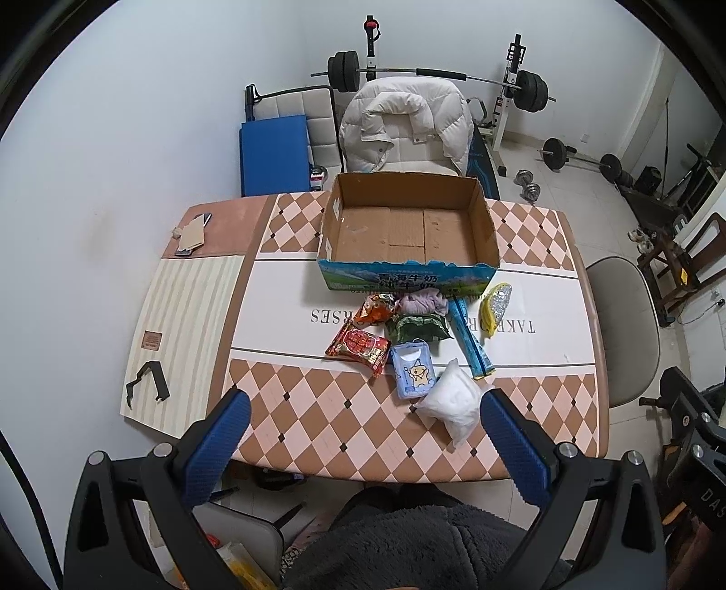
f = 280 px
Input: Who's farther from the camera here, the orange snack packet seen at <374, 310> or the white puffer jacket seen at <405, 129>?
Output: That would be the white puffer jacket.
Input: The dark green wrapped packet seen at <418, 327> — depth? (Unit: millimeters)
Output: 469mm.
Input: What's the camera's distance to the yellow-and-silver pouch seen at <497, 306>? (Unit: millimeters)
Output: Somewhere near 490mm.
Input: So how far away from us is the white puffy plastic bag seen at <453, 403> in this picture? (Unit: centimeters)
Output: About 39.9cm from the camera.
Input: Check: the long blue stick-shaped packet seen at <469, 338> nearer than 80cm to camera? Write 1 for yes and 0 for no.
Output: 1
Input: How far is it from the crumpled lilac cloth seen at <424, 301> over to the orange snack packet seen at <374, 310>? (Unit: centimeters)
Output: Just about 9.2cm.
